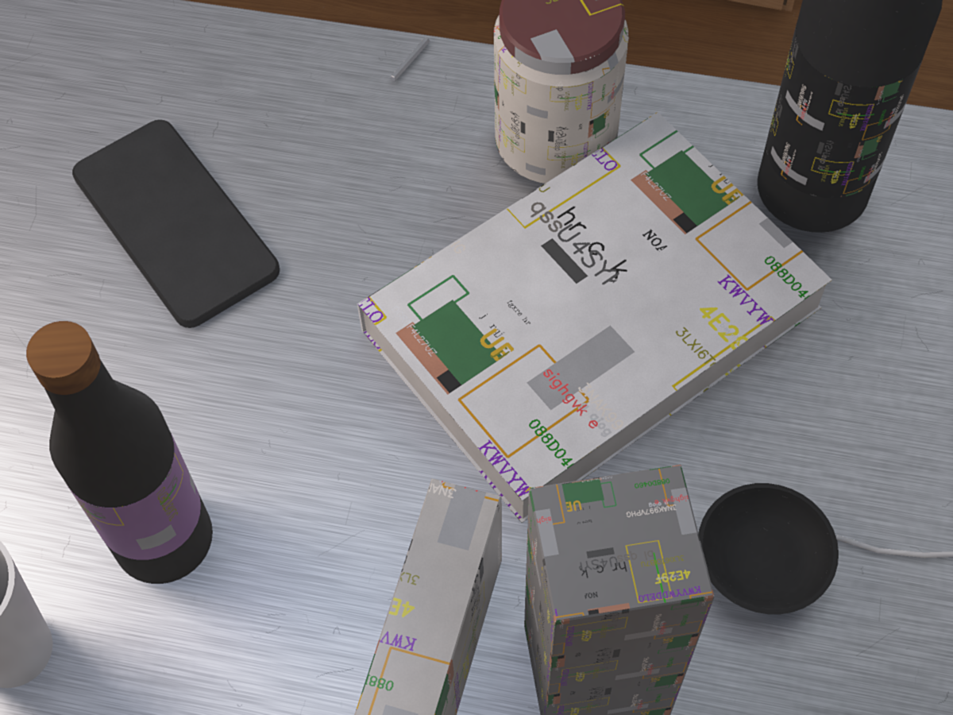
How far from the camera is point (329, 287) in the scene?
95.3 cm

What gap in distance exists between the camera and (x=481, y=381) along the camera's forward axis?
2.881 ft

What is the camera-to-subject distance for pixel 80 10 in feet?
3.519

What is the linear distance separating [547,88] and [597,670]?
1.213 ft

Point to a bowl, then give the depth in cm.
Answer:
[769, 548], 85.6 cm

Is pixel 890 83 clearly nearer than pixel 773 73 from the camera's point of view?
Yes

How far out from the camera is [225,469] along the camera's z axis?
891mm

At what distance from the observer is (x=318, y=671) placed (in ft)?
2.719

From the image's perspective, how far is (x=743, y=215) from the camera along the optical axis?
3.060 feet

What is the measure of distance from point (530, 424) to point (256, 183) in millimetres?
276

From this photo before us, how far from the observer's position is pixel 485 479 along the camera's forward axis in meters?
0.884

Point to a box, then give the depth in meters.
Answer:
(613, 593), 0.639 meters

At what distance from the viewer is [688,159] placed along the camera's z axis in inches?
37.60

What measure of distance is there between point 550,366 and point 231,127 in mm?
306

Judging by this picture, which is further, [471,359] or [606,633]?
[471,359]

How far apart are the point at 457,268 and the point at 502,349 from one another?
0.065 m

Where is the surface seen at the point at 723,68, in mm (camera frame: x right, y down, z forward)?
(334, -389, 1957)

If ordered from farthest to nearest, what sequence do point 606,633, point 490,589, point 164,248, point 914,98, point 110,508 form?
point 914,98 → point 164,248 → point 490,589 → point 110,508 → point 606,633

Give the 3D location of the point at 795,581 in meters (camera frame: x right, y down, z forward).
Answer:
(0.186, 0.131, 0.845)
